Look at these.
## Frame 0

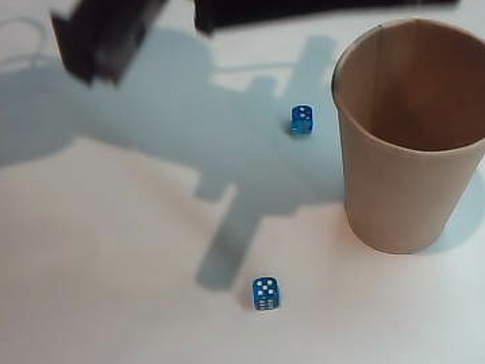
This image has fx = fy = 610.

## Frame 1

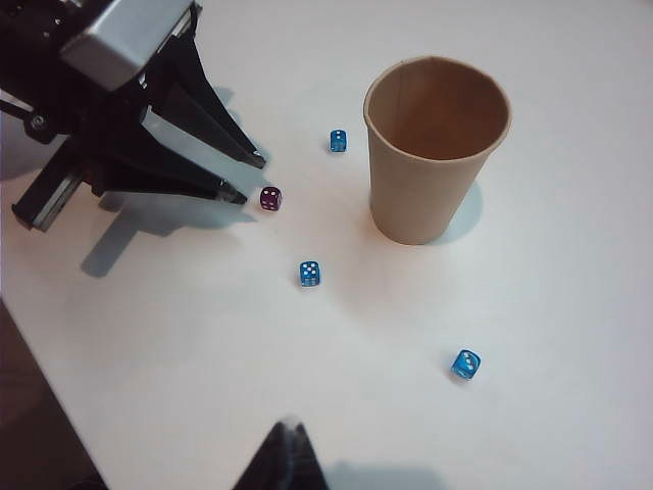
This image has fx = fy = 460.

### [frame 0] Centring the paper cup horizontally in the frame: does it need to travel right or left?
left

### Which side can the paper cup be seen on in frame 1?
right

